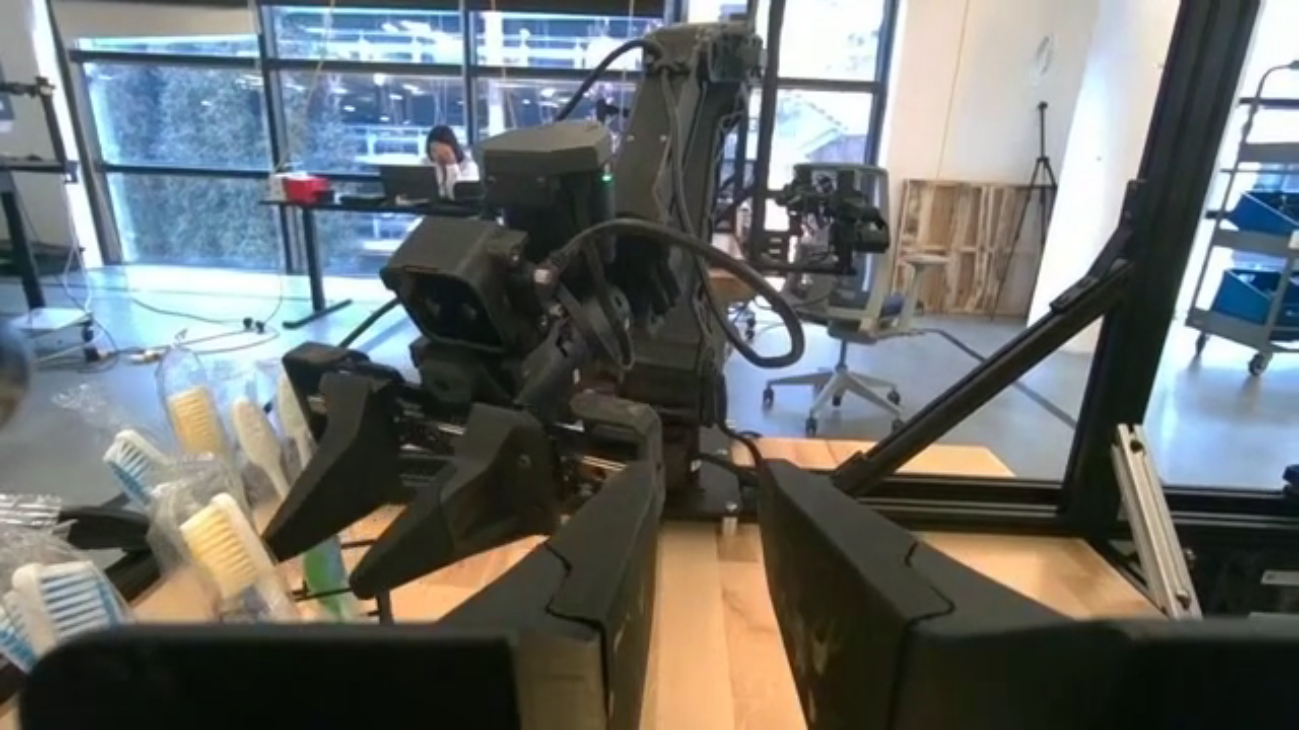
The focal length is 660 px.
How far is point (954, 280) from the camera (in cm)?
425.4
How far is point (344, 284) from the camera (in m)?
4.362
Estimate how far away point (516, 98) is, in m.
4.224
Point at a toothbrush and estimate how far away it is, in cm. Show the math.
Pixel: (137, 459)
Opposite edges: (122, 486), (151, 442)
Span in the image = sqrt((151 - 122)^2 + (486 - 442)^2) = 53 px
Actual span ≈ 1.9 cm
Distance = focal length * actual span / span in the image = 660 * 1.9 / 53 = 23.7 cm
